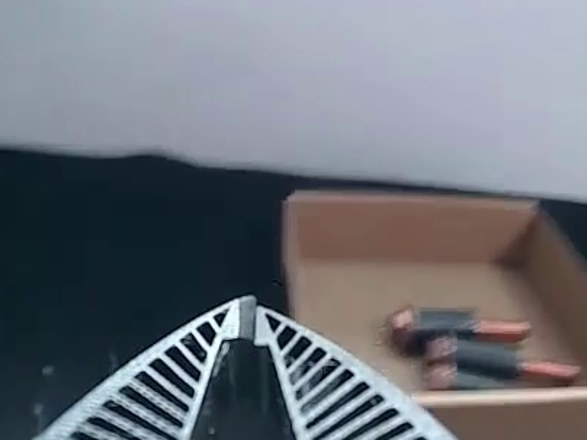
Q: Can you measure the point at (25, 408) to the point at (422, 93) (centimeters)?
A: about 29.8 centimeters
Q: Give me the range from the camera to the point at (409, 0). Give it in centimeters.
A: about 40.1 centimeters
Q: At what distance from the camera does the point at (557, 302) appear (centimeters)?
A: about 34.9 centimeters
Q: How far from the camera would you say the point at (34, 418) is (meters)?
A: about 0.271 meters
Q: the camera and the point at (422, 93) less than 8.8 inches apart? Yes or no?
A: no
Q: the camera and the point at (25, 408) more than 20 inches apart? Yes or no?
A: no
